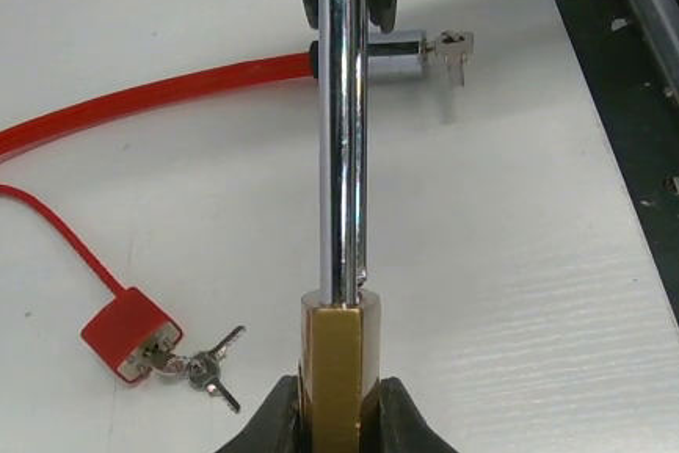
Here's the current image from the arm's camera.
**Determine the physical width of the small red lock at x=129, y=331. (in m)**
Around 0.033 m

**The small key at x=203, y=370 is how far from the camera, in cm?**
Around 26.6 cm

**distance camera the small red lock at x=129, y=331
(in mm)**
Around 266 mm

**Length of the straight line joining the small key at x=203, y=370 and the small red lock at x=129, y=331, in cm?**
Around 3.7 cm

